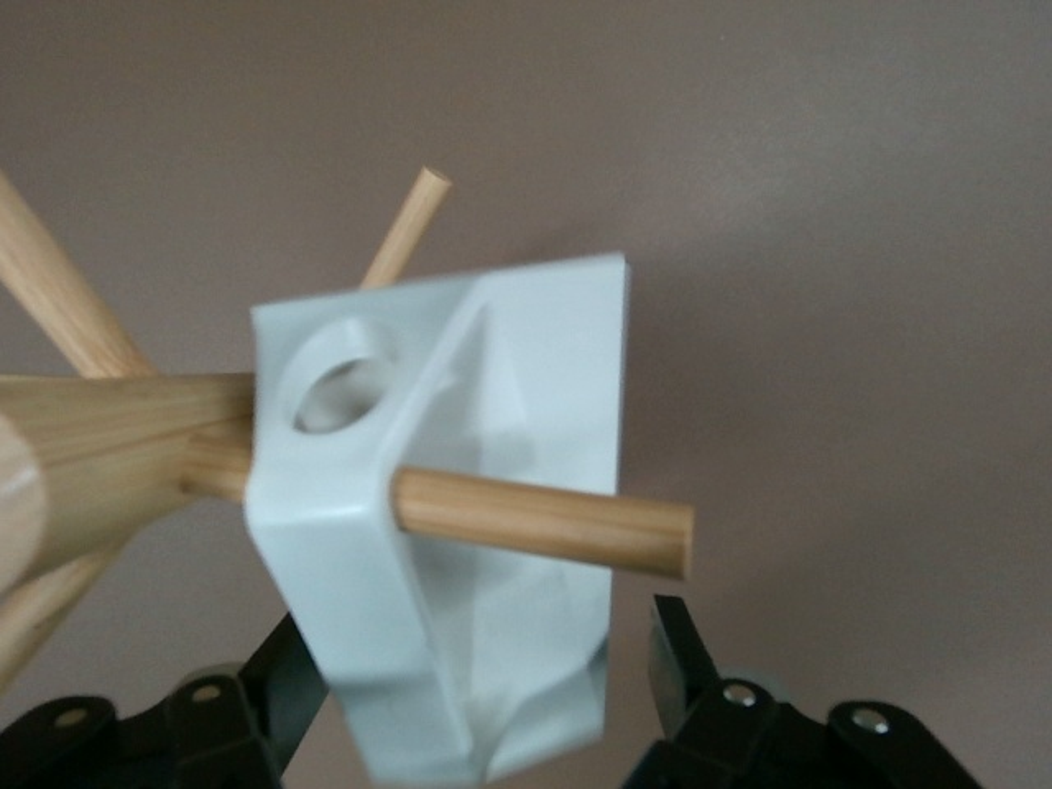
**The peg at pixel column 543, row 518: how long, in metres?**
0.042 metres.

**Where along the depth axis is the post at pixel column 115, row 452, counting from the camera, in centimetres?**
The depth is 8.2 centimetres.

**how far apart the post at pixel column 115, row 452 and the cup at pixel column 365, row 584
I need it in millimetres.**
roughly 39 millimetres

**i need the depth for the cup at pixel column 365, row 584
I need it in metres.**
It's roughly 0.098 metres from the lens.

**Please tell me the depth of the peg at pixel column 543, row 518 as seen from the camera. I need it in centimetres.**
8.7 centimetres or so.

